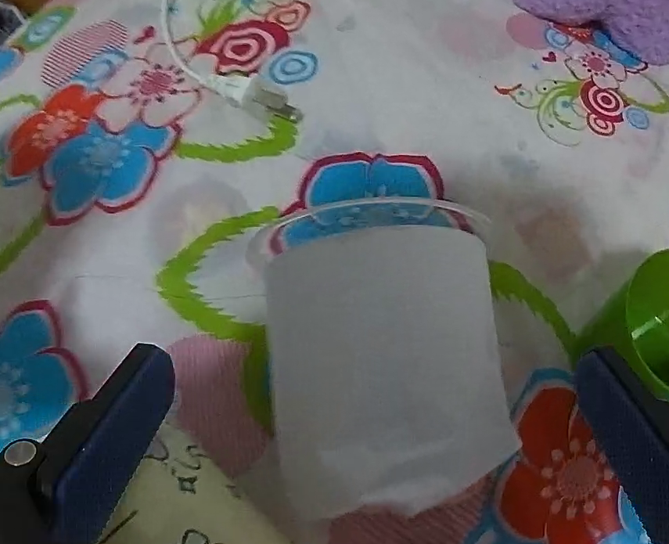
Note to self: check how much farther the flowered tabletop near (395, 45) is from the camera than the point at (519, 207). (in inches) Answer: It's 1.9 inches farther away.
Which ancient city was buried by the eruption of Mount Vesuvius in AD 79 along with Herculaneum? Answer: Pompeii
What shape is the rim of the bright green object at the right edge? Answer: Round
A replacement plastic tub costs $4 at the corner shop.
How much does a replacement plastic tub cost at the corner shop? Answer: A replacement plastic tub costs $4.
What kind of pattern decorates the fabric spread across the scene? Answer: Colourful flowers and swirls
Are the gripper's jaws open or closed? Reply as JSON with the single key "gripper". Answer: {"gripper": "open"}
